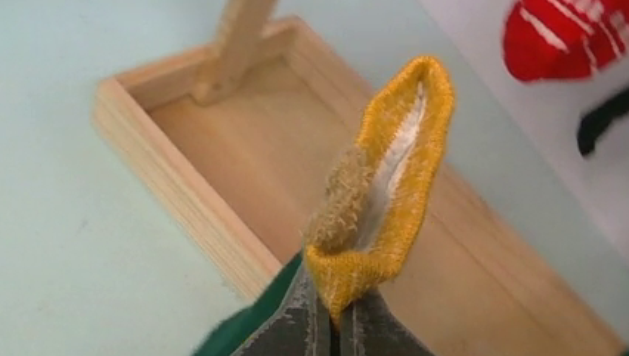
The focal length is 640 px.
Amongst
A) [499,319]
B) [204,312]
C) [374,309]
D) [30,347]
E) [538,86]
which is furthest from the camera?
[538,86]

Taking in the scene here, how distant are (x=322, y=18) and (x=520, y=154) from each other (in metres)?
0.287

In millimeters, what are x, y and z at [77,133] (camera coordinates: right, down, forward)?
(-195, -36, 536)

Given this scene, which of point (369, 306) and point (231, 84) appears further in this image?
point (231, 84)

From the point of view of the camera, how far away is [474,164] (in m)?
0.712

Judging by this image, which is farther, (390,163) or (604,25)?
(604,25)

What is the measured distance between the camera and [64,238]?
18.78 inches

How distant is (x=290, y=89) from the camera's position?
659 mm

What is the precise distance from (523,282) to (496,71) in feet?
1.035

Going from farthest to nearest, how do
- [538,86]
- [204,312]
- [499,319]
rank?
[538,86]
[499,319]
[204,312]

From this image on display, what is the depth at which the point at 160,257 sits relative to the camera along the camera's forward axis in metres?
0.497

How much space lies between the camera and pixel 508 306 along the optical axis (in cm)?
59.4

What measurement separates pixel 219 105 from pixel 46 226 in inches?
7.87

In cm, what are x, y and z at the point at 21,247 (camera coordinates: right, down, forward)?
(-20.9, 5.0, 46.1)

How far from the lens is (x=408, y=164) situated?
0.123m

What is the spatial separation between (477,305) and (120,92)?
363 mm

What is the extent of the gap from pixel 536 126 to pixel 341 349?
0.743 meters

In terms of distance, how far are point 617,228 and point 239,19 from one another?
0.493 metres

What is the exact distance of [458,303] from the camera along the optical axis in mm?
573

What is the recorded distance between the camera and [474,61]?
0.829 meters

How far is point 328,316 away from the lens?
10.5 cm

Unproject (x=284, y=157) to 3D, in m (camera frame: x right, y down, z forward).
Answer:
(-0.028, -0.019, 0.600)

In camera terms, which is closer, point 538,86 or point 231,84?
point 231,84
